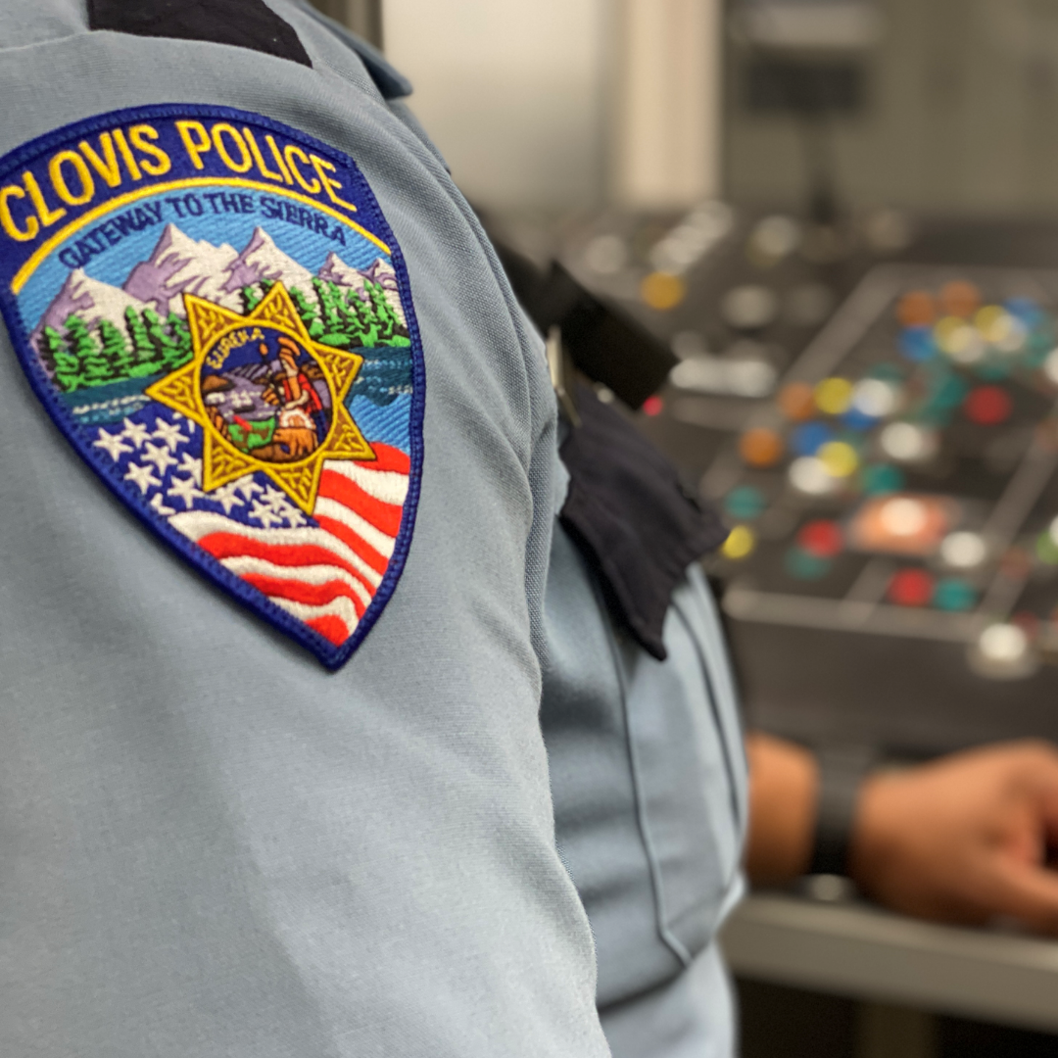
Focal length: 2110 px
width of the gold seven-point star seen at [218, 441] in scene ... 0.045 m
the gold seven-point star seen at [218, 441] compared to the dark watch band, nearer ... The gold seven-point star
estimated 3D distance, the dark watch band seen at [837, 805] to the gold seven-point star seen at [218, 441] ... 0.557 m
